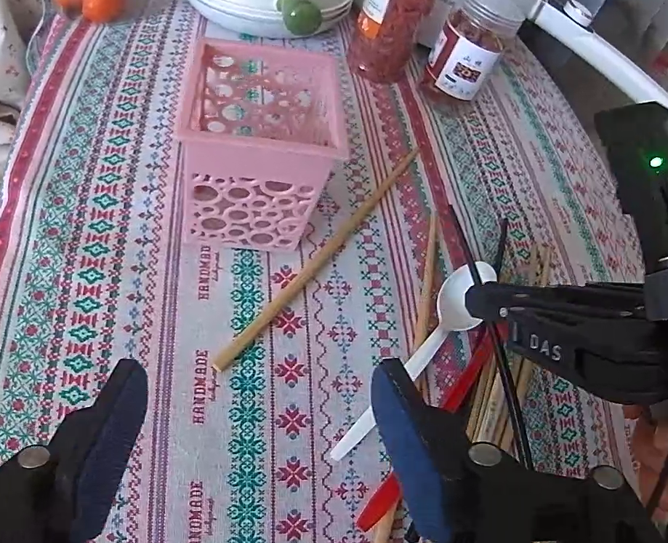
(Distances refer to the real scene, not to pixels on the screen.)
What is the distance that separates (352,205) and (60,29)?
12.70 inches

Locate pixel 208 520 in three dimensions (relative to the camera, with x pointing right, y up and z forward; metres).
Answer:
(-0.057, -0.124, 0.190)

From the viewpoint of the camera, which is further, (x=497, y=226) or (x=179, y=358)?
(x=497, y=226)

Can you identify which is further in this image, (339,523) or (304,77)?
(304,77)

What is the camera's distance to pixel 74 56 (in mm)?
304

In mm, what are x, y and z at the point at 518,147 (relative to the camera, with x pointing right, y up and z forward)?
(188, 120, 408)

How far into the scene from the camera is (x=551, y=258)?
34.5cm

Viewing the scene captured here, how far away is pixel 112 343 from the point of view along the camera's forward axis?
0.22 meters

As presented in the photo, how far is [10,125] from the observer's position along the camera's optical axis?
42.4cm

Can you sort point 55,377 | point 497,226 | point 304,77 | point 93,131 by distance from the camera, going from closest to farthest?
1. point 55,377
2. point 304,77
3. point 93,131
4. point 497,226

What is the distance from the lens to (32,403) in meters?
0.19

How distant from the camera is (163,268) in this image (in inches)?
9.79

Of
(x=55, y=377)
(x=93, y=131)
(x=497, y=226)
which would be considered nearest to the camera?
(x=55, y=377)

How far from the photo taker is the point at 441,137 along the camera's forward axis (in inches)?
14.88

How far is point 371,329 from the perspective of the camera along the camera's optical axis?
26.7 cm

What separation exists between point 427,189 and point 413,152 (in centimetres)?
3.6

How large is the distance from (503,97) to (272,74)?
32.3 cm

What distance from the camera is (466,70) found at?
34.7 cm

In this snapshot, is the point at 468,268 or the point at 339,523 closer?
the point at 339,523

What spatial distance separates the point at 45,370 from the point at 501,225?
33.7cm

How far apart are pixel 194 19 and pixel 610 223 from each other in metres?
0.46

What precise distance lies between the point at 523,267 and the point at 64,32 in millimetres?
453

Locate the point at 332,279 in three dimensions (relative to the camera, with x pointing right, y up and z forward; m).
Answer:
(-0.001, -0.005, 0.278)
